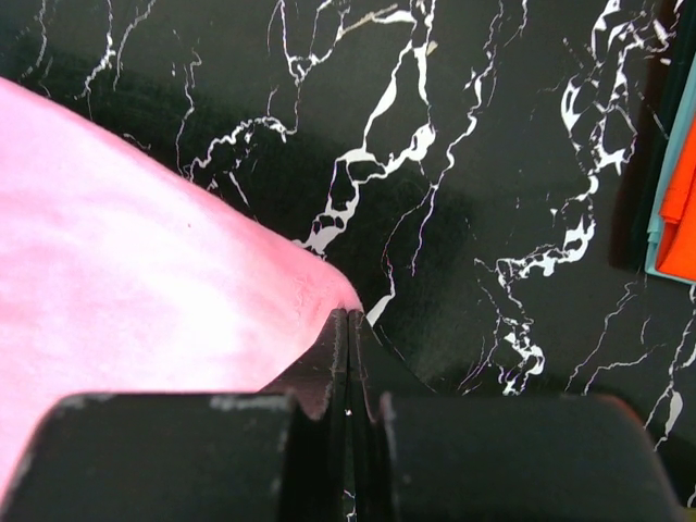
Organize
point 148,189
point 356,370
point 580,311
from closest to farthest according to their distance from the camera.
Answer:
point 356,370 < point 148,189 < point 580,311

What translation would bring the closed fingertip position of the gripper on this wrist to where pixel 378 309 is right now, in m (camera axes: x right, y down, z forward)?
(0.016, 0.004, 0.078)

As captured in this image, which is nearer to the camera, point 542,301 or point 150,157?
point 150,157

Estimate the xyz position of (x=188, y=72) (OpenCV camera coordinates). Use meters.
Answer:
(-0.079, -0.093, 0.204)

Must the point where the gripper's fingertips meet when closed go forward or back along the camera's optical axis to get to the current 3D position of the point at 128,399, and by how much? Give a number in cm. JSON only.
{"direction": "back", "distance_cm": 11.5}

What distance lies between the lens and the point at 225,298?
201 mm

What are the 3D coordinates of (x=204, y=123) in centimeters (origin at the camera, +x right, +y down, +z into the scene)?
(-7.2, -6.9, 20.7)

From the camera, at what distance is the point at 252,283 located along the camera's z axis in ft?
0.641

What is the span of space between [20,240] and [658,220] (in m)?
0.331

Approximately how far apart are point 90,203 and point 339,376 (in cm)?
16.4

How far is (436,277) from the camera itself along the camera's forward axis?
0.757 feet

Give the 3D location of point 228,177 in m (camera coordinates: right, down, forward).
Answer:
(-0.061, -0.044, 0.211)

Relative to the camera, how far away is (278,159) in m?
0.214

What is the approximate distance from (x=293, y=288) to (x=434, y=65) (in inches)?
5.42

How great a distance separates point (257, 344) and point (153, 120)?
0.390 ft

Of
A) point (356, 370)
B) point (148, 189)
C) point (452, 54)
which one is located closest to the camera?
point (356, 370)

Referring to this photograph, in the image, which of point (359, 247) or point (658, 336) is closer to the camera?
point (359, 247)

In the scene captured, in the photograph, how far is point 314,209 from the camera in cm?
21.8

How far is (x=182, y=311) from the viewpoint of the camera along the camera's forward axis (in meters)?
0.205

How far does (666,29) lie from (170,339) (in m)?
0.319

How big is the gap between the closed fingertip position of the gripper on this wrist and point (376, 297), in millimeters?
79

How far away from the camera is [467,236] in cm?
23.1

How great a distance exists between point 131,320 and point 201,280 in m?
0.042

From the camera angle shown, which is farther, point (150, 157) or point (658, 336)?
point (658, 336)

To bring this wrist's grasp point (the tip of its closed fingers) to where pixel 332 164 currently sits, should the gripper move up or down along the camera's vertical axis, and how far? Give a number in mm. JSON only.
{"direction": "up", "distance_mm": 71}

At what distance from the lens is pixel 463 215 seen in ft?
0.755

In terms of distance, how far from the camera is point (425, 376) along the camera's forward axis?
23.4cm
